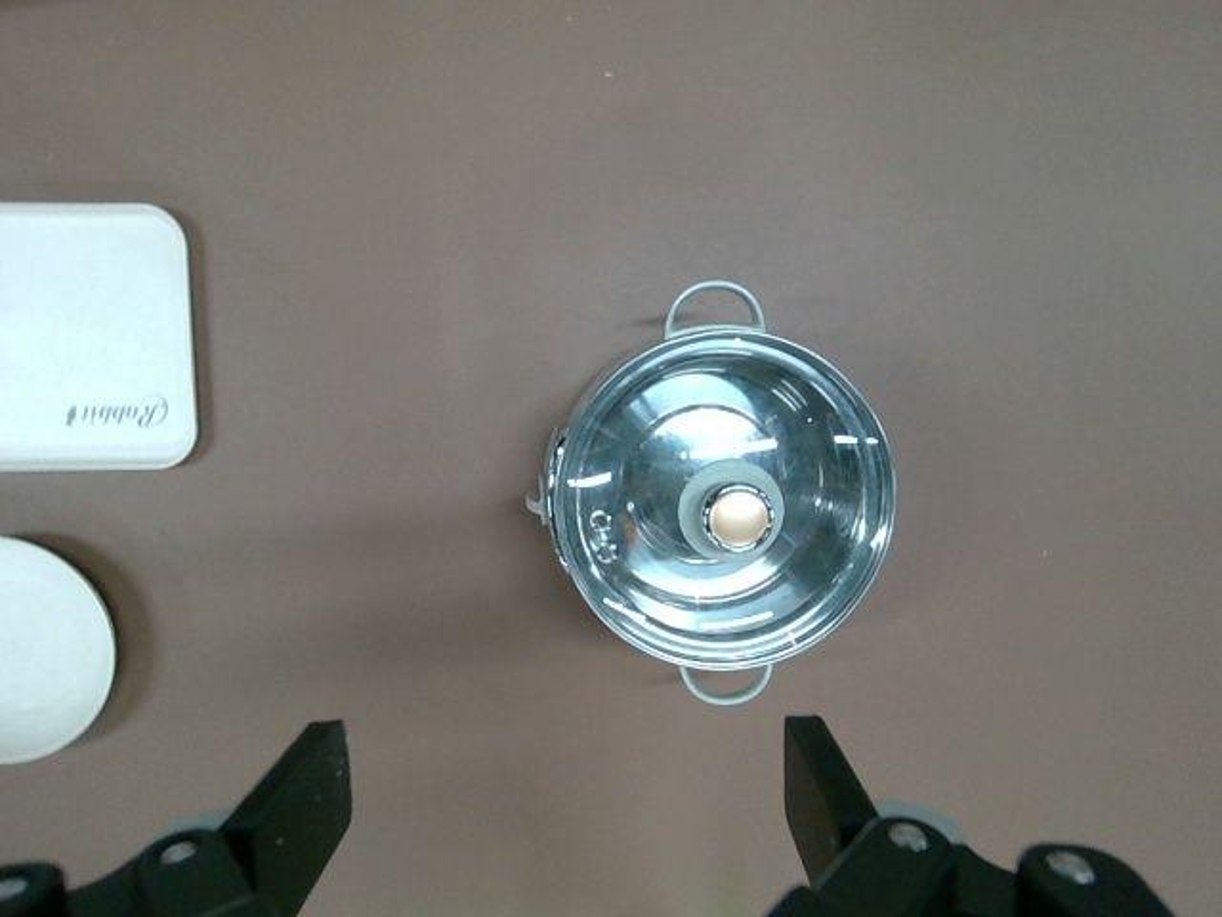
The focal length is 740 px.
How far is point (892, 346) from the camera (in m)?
0.641
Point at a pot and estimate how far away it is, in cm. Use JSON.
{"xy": [715, 501], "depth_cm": 47.2}
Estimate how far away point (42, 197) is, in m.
0.613
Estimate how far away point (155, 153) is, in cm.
61.2
